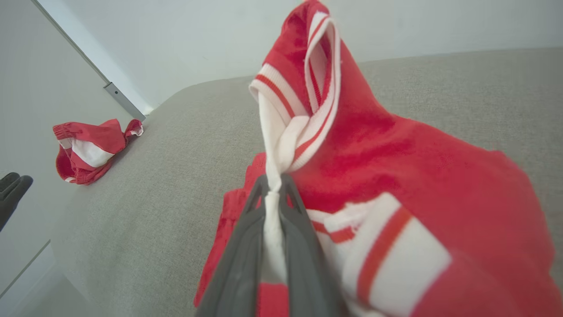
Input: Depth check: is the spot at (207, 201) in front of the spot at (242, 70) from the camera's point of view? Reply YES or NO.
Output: YES
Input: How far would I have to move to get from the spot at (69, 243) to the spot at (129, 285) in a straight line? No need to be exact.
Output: approximately 21 centimeters
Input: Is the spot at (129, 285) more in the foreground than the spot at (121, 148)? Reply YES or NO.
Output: YES
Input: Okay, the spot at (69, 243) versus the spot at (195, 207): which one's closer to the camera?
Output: the spot at (195, 207)
